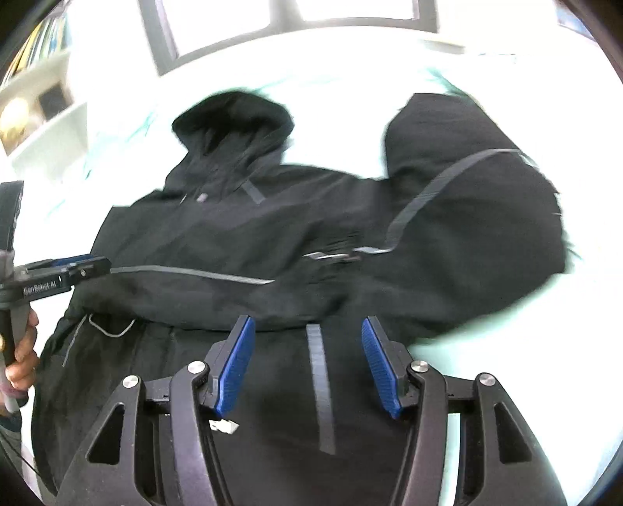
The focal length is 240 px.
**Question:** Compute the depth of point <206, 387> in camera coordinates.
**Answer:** Roughly 0.068 metres.

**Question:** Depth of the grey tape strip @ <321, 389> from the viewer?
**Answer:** Roughly 0.170 metres.

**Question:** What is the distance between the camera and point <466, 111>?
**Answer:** Roughly 0.169 metres.

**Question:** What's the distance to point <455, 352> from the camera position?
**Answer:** Roughly 0.176 metres.

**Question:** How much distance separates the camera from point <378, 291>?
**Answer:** Roughly 0.203 metres.

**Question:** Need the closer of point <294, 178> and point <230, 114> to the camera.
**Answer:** Point <294, 178>.

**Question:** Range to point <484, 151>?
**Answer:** Roughly 0.146 metres.

